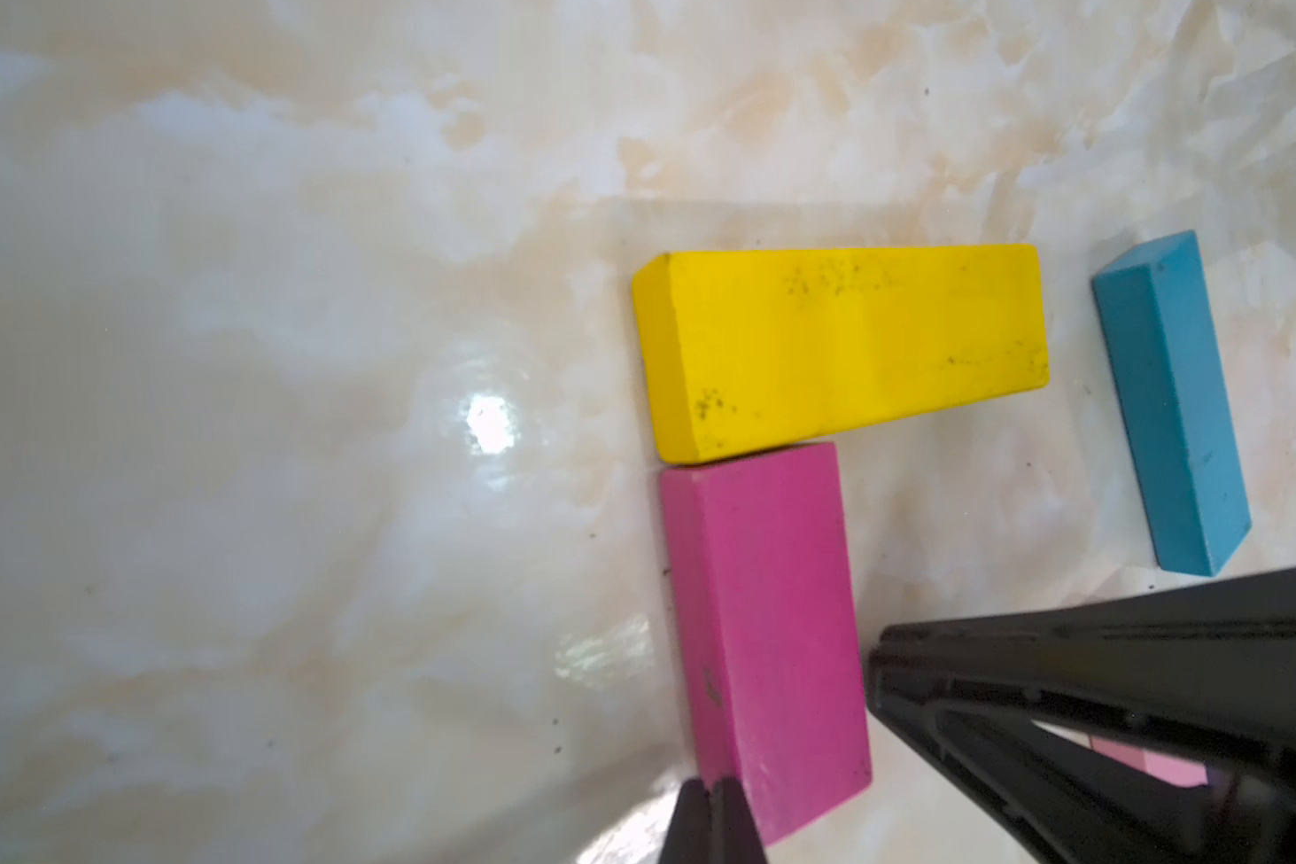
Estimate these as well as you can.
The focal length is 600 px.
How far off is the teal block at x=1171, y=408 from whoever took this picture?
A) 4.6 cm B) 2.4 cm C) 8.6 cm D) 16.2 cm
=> D) 16.2 cm
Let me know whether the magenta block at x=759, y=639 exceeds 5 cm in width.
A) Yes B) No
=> B) No
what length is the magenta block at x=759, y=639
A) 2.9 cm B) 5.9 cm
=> B) 5.9 cm
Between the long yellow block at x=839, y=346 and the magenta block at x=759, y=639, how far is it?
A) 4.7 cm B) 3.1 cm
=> A) 4.7 cm
